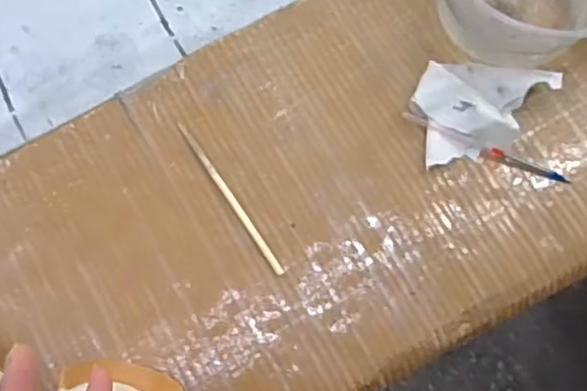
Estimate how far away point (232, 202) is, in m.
0.437
